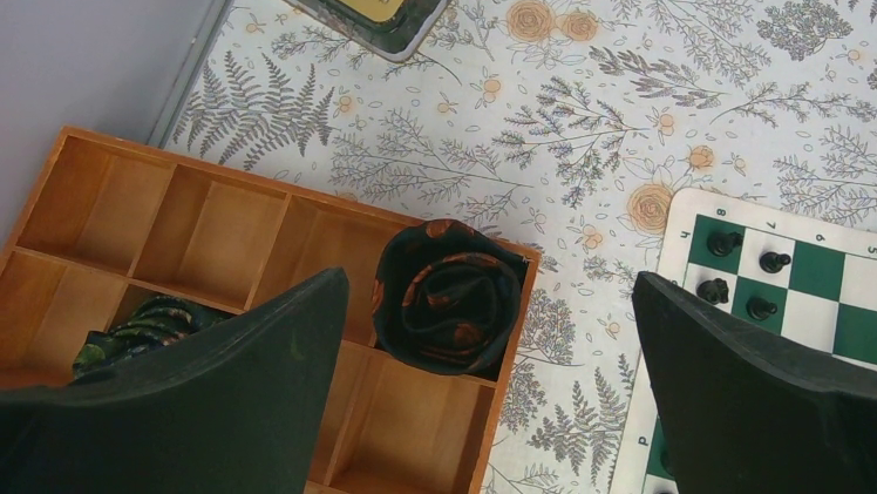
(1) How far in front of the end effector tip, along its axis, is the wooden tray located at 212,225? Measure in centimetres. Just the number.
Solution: 15.6
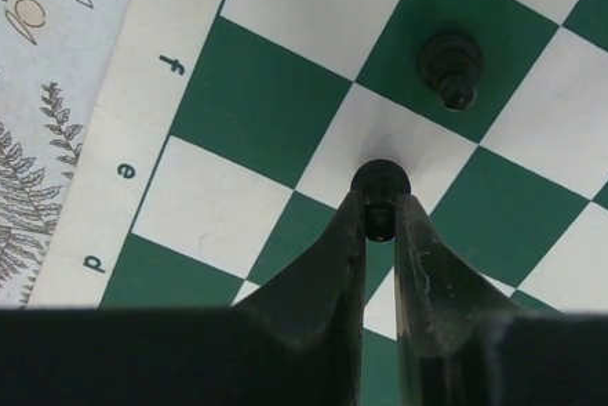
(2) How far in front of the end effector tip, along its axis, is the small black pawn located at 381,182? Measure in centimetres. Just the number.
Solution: 0.7
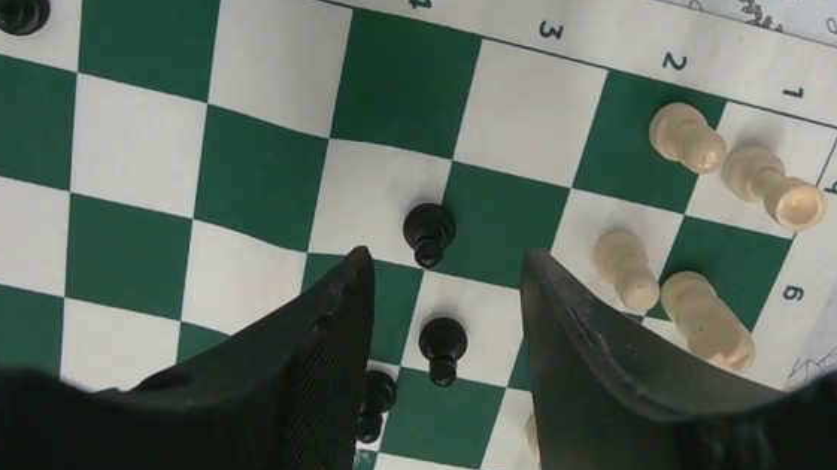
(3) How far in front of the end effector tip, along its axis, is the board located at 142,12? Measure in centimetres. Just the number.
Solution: 6.7
